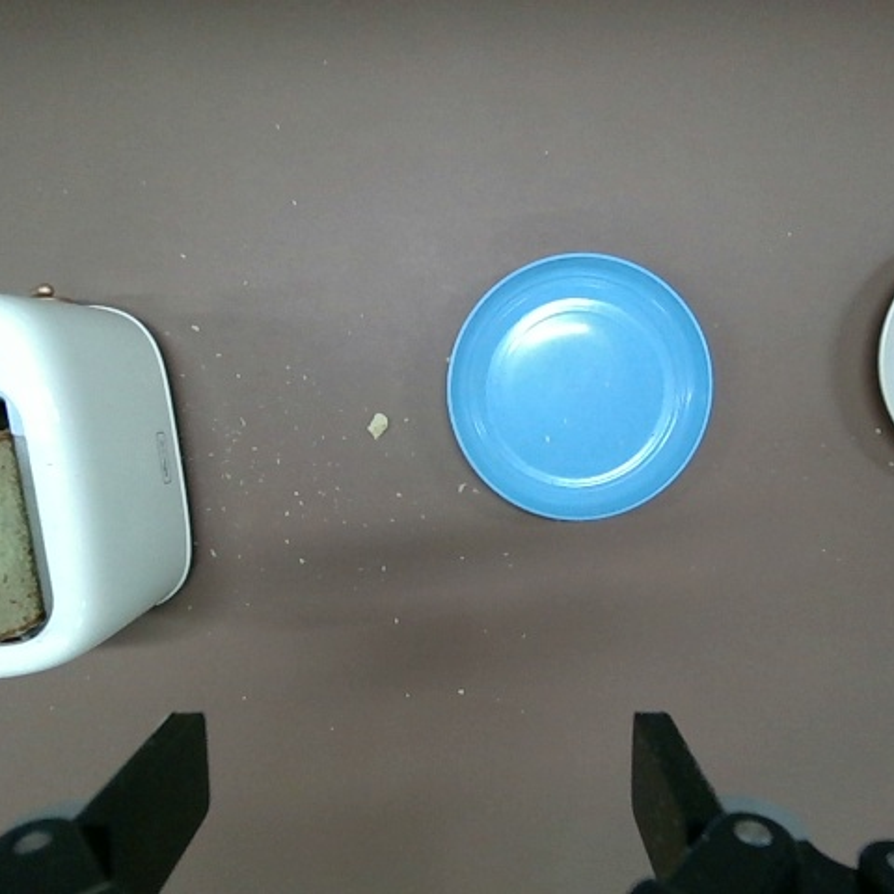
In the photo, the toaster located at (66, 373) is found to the left of the gripper.
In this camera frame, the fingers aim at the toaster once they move up.
